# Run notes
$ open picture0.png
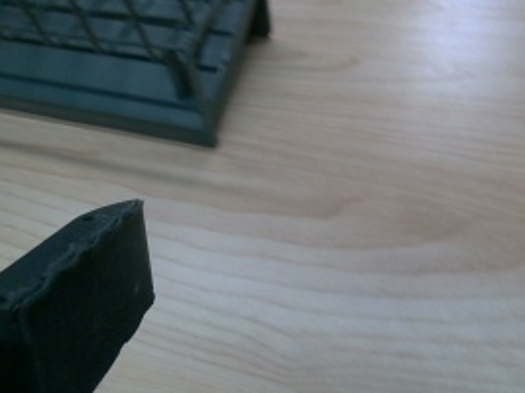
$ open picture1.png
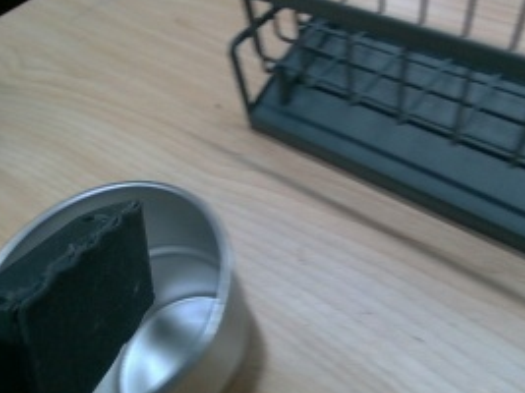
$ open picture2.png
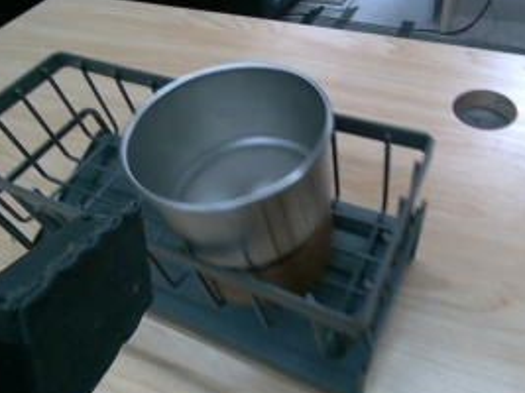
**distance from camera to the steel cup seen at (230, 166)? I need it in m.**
0.208 meters

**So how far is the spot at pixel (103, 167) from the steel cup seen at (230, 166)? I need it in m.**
0.125 meters

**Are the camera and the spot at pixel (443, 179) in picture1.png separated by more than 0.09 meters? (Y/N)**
Y

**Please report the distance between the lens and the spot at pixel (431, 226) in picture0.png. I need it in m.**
0.180 meters

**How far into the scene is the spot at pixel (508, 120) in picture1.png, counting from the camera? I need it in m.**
0.216 meters

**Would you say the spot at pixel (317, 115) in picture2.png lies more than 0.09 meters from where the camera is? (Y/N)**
Y

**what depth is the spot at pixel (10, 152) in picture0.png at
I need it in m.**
0.244 meters

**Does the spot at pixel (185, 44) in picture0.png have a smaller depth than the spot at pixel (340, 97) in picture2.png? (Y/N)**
Y

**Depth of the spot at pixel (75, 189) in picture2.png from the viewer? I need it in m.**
0.294 meters

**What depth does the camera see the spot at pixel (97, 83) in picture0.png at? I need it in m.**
0.238 meters

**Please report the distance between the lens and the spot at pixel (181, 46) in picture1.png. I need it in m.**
0.349 meters

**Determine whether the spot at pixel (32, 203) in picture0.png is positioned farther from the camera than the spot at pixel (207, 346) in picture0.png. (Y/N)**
Y

